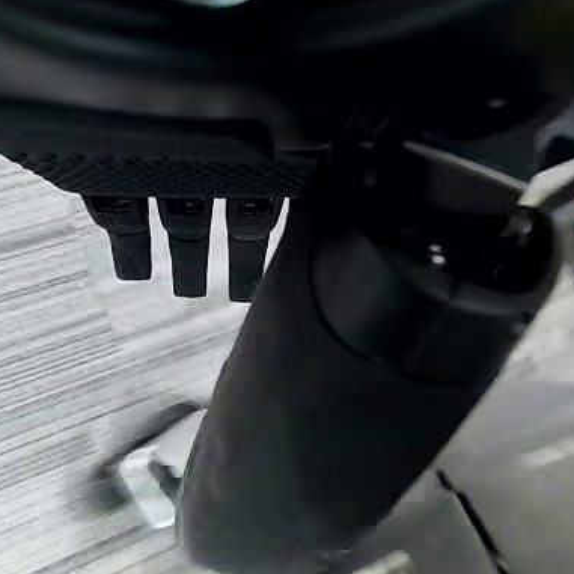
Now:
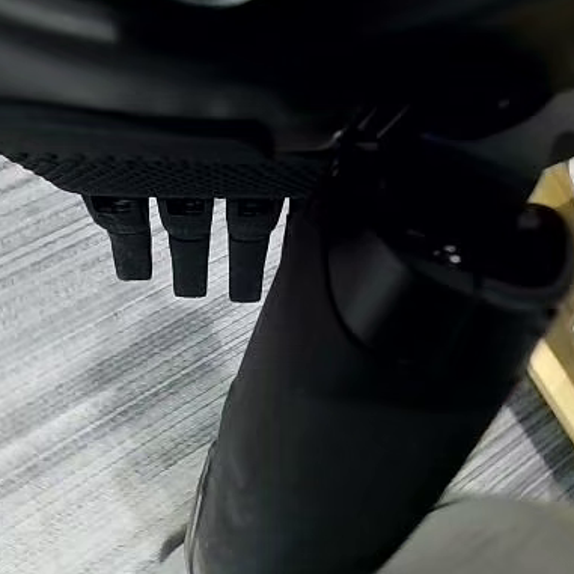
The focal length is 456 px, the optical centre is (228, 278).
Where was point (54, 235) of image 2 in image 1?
hidden
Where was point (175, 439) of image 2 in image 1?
hidden
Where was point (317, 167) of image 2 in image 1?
on the gripper
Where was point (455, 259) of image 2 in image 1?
on the gripper
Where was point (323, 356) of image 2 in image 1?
on the gripper
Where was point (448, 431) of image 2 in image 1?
on the gripper
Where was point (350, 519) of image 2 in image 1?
on the gripper
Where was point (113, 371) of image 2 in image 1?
hidden
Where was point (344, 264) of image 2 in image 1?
on the gripper
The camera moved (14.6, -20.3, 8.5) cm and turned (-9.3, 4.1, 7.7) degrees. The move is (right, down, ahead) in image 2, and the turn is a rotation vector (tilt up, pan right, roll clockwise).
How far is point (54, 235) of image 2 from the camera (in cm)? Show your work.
In image 1: hidden, so can't triangulate
Depth by eye: about 55.4 cm
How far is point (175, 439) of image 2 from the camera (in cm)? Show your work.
In image 1: hidden, so can't triangulate
Depth by eye: about 54.4 cm
